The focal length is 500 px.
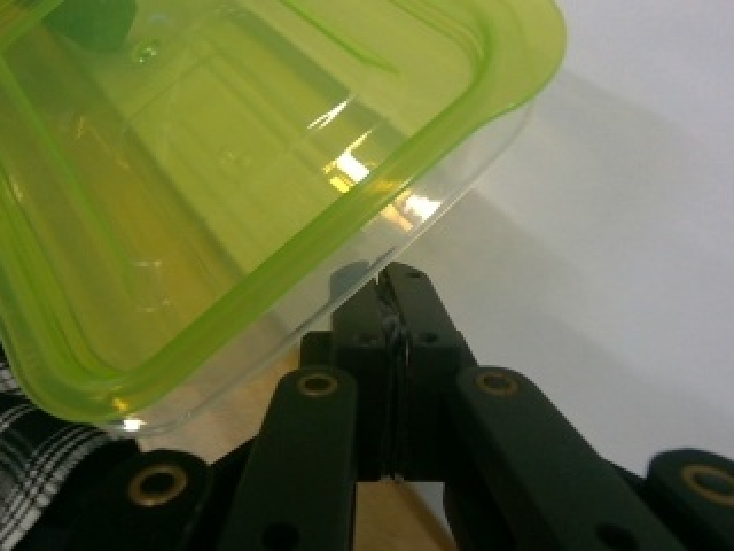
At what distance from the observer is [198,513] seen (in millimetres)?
51

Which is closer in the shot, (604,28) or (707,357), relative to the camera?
(707,357)

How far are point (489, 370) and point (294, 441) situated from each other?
3.2 cm

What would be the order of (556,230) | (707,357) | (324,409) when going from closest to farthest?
1. (324,409)
2. (707,357)
3. (556,230)

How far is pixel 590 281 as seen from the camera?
146mm

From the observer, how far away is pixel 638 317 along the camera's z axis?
0.140 m

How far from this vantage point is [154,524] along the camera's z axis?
0.161 ft

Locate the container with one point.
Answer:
(191,196)

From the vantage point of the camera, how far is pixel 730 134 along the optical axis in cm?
14.6

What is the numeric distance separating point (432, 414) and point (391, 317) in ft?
0.064

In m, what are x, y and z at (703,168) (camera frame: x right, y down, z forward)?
(0.093, -0.030, 0.145)

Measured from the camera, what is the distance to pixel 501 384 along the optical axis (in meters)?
0.074

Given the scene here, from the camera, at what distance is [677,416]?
131mm

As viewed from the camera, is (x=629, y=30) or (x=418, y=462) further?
(x=629, y=30)

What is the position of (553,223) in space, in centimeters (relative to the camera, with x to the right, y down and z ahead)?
(5.6, -1.6, 15.4)

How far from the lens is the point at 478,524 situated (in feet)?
0.219

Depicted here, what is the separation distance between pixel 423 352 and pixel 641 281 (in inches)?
3.61

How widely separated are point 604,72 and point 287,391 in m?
0.150
